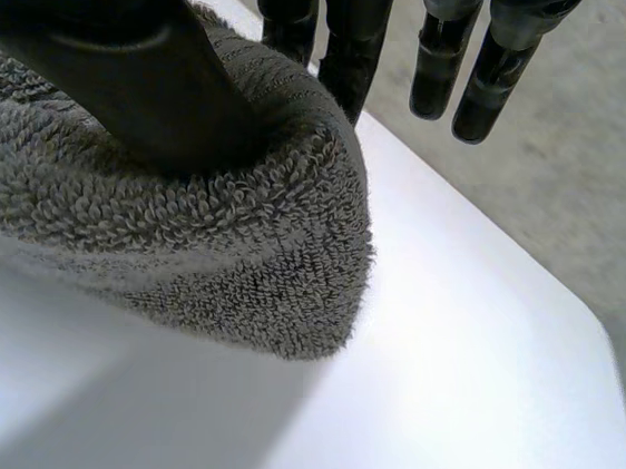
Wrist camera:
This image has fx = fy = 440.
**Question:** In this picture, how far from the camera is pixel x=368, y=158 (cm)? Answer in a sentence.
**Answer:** The range from the camera to pixel x=368, y=158 is 56.7 cm.

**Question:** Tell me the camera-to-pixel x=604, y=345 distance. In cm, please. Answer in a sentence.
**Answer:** In camera coordinates, pixel x=604, y=345 has a depth of 58.0 cm.

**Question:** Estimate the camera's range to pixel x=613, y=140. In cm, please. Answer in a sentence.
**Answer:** Along the camera's viewing axis, pixel x=613, y=140 is 55.4 cm out.

